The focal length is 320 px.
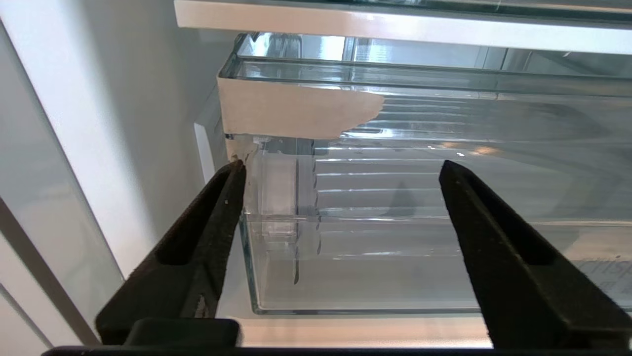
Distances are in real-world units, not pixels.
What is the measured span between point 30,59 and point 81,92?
0.051 feet

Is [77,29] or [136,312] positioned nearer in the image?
[136,312]

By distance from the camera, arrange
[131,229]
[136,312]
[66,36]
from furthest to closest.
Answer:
[131,229] → [66,36] → [136,312]

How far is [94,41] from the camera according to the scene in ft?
0.336

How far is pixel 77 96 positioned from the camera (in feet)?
0.351

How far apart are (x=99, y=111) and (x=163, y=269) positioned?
0.070m

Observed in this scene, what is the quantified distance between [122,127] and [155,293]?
0.076 meters

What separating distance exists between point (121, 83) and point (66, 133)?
27 mm

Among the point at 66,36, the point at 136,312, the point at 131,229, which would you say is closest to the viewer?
the point at 136,312

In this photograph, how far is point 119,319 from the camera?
6.3 centimetres

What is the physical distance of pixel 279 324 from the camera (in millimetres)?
192

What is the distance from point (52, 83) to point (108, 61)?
0.019 meters

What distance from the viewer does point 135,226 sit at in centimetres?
13.7

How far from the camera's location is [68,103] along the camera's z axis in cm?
10.8

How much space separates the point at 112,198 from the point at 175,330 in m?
0.094

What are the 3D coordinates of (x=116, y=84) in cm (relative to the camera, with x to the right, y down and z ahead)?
(-7.2, -3.4, 11.3)

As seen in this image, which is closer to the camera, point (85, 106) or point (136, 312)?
point (136, 312)

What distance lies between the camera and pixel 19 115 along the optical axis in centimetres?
10.8

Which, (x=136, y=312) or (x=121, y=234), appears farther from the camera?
(x=121, y=234)

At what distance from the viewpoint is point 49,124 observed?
111mm

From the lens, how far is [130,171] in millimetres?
125

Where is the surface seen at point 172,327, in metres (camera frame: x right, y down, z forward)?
(-0.027, 0.028, 0.058)

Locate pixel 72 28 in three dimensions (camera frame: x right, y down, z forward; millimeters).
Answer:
(-76, -47, 97)
